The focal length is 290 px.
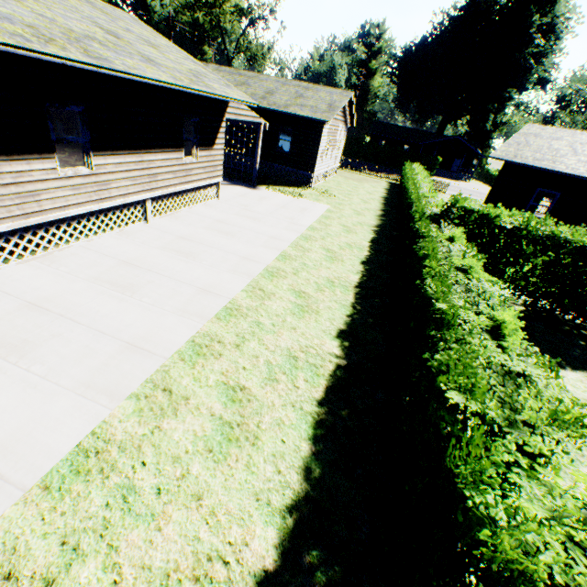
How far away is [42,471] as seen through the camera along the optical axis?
3.70 metres

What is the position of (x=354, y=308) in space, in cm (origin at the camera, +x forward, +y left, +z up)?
(848, -176, -44)

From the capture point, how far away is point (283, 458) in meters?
4.42

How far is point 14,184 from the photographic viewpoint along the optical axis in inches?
259

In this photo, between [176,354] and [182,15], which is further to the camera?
[182,15]

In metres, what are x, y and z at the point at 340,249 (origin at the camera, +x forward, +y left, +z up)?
(12.39, -1.99, 1.88)

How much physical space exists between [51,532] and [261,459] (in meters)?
2.47

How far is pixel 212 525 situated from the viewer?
3.56 metres

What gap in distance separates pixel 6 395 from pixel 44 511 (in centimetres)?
204

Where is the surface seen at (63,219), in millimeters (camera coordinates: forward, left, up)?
(7961, 6232, 2003)

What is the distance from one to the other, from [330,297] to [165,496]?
624cm

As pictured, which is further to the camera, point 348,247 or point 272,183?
point 272,183

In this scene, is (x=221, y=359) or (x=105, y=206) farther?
(x=105, y=206)

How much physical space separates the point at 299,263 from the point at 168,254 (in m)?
4.30

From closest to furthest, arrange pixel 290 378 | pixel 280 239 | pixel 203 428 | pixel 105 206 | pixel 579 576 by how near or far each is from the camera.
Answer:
pixel 579 576 < pixel 203 428 < pixel 290 378 < pixel 105 206 < pixel 280 239

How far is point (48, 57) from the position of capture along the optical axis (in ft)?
17.7

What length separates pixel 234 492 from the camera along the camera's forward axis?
3.91 metres

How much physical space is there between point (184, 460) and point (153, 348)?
2422mm

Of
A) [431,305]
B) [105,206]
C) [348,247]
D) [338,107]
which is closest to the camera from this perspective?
[431,305]

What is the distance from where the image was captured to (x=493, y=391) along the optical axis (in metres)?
3.68

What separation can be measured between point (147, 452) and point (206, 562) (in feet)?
5.19

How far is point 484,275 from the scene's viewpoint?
6523 millimetres

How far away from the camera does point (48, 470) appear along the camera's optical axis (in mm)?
3715
